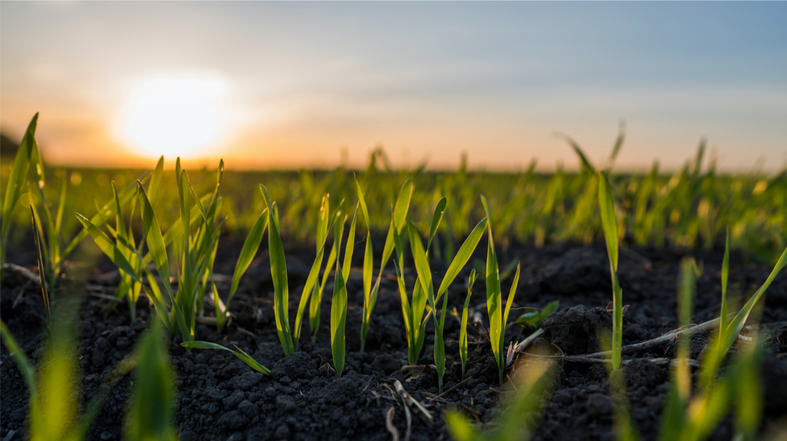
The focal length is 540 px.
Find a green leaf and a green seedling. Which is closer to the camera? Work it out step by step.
Green leaf: pixel (493, 298), depth ≈ 30.1 cm
Green seedling: pixel (612, 253), depth ≈ 26.1 cm
Depths: 26.1 < 30.1
Closer to the camera: green seedling
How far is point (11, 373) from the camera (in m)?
0.34
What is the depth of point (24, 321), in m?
0.41
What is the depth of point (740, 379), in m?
0.18
